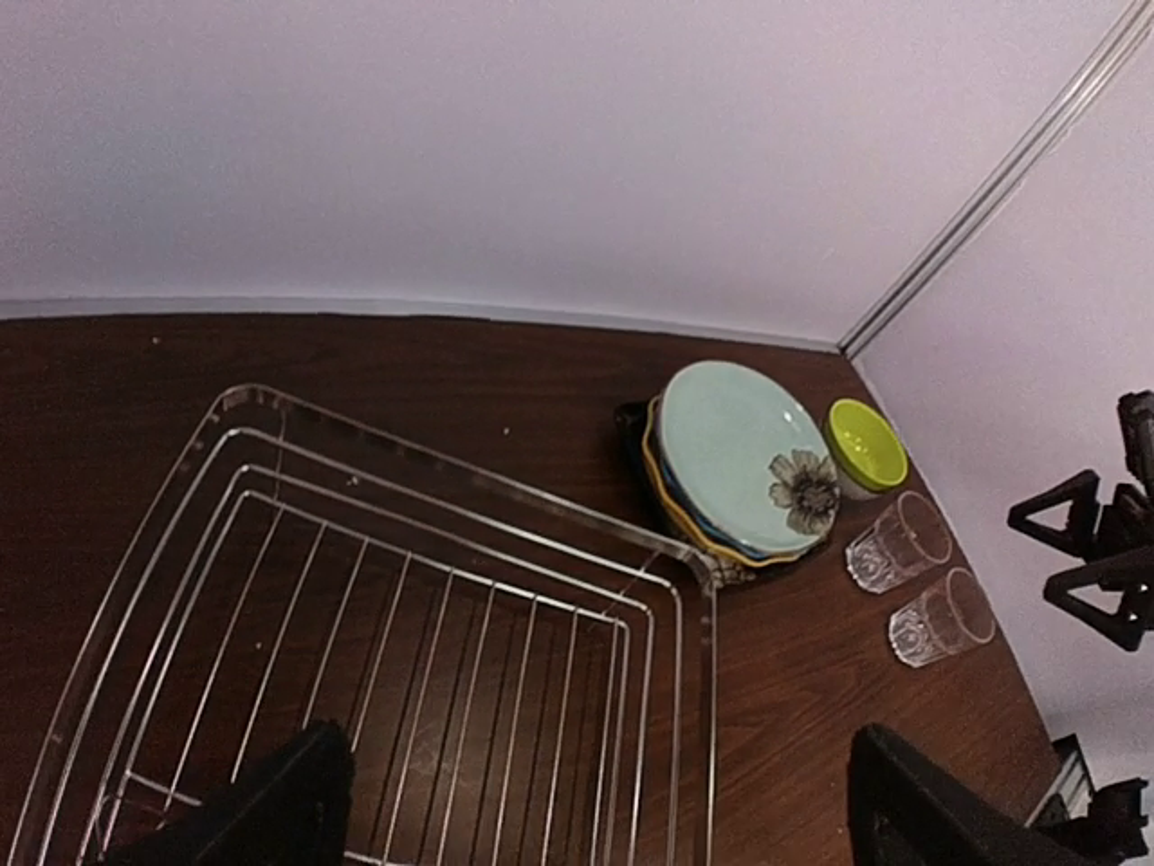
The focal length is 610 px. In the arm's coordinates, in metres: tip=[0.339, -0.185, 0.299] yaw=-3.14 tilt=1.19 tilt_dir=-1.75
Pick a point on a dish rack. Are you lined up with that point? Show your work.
Dish rack: pixel (502, 641)
Spot straight below the gripper: (394, 842)
Gap right in the image ≈ 0.054 m
Gap up in the image ≈ 0.145 m
Image right, in the arm's axes = (cos(yaw), sin(yaw)) = (cos(-3.14), sin(-3.14)) = (-1.000, -0.002)
Image up, in the arm's axes = (-sin(yaw), cos(yaw)) = (0.002, -1.000)
Move = gap right × image right + gap up × image up = 0.054 × (-1.000, -0.002) + 0.145 × (0.002, -1.000) = (-0.054, -0.145) m
Goal = tip + move = (0.339, -0.185) + (-0.054, -0.145) = (0.285, -0.330) m
Length of the move = √((-0.054)² + (-0.145)²) = 0.155 m
Lined up (within 0.02 m)? 0.155 ≥ 0.02, so no
